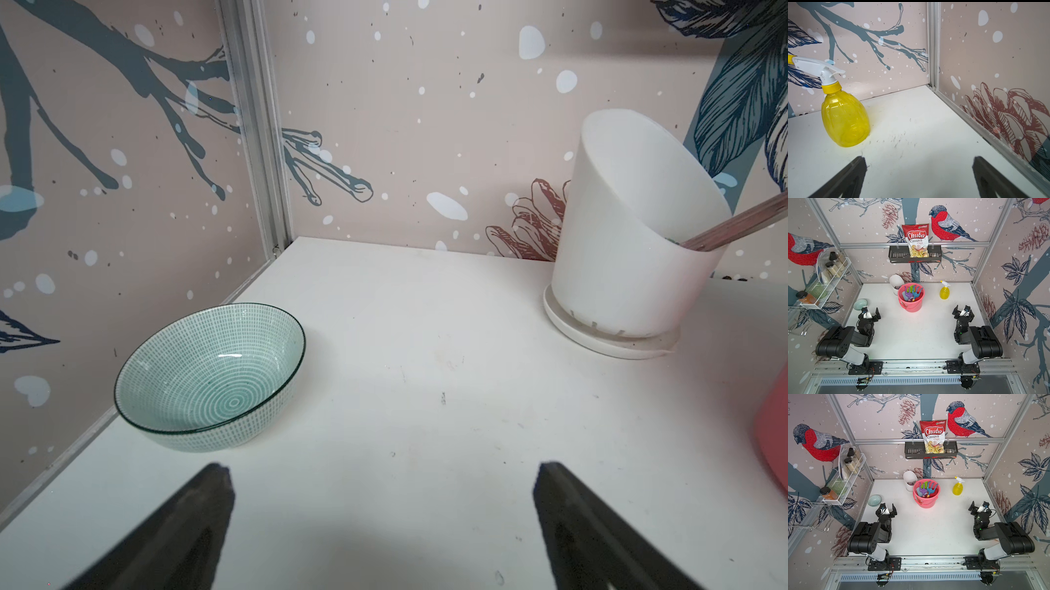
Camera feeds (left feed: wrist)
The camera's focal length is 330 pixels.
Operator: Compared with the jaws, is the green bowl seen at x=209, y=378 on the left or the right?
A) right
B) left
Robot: B)
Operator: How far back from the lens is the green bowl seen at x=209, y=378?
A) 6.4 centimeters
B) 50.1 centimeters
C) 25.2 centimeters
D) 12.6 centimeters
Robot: C)
